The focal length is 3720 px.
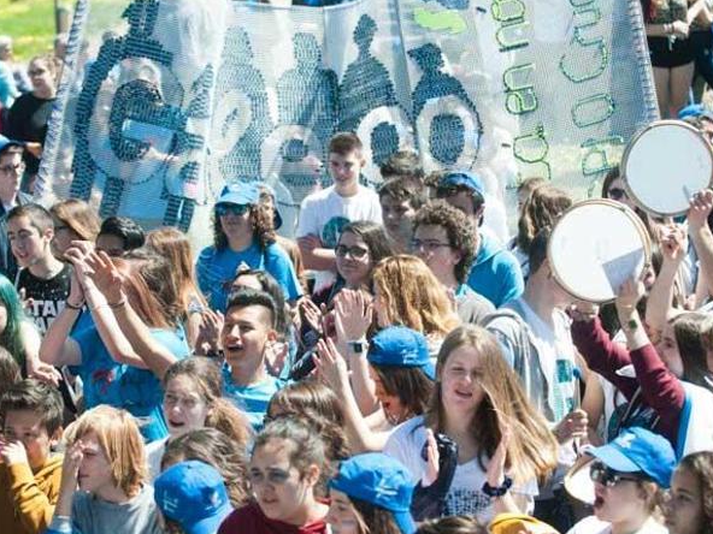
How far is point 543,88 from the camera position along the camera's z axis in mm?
22336

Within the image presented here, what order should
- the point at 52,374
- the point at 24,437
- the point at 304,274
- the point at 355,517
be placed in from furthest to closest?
the point at 304,274 → the point at 52,374 → the point at 24,437 → the point at 355,517

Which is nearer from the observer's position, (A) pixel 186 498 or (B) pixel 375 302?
(A) pixel 186 498

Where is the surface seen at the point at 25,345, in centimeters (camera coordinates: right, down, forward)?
(-143, 34, 1607)

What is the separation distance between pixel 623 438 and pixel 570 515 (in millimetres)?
2179

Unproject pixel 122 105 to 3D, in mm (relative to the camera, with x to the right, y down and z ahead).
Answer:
(-1412, -976, 22419)

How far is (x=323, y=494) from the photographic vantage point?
11.4 metres

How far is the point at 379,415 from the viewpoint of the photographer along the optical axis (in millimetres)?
13518

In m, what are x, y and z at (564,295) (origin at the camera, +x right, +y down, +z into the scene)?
(0.78, 0.11, 13.98)

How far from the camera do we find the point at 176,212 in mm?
22298

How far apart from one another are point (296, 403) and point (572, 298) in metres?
1.33

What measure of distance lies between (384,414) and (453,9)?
30.9 ft

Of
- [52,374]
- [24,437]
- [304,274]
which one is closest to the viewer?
[24,437]

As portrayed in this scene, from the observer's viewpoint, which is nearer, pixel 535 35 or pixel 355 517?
pixel 355 517

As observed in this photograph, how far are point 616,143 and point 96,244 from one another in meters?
4.86

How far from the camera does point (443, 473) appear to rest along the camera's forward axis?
12.0 meters

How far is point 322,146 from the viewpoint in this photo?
75.5ft

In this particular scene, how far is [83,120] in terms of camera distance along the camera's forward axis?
22415 millimetres

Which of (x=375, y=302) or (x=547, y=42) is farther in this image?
(x=547, y=42)

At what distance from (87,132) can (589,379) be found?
842 cm

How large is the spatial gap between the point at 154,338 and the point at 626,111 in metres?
6.95

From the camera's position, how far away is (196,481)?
1118 cm

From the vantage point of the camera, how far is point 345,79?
23.0m
